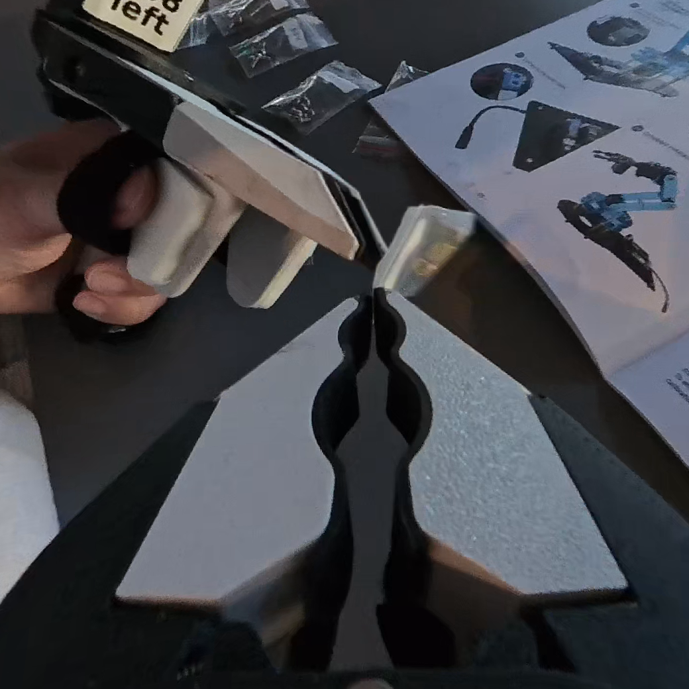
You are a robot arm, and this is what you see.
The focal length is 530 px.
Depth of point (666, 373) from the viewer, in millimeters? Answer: Somewhere near 199 mm.
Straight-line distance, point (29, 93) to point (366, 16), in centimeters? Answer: Roughly 22.5 cm in a straight line.
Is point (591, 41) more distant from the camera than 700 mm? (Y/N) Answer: N
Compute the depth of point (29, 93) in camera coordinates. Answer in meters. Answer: Its depth is about 0.363 m.
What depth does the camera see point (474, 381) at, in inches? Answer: It's 3.9 in away.
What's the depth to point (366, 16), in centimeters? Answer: Roughly 35.1 cm from the viewpoint.
